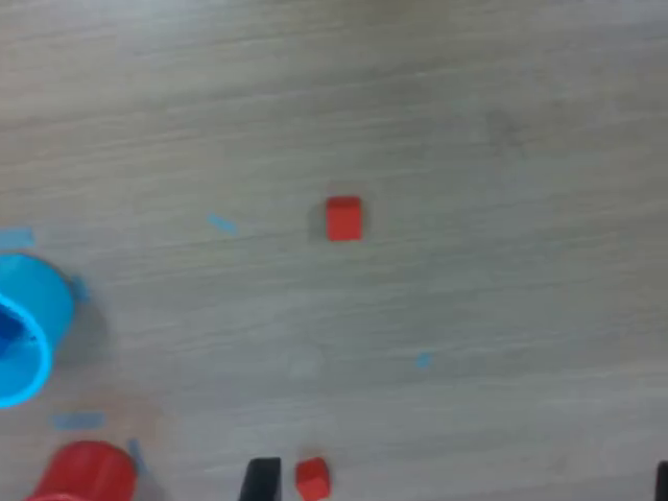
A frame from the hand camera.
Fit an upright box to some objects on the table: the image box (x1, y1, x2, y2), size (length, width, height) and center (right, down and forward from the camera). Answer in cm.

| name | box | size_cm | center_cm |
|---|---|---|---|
| red cube | [326, 196, 362, 241] | [2.5, 2.5, 2.7] | [0.7, -2.6, 47.7] |

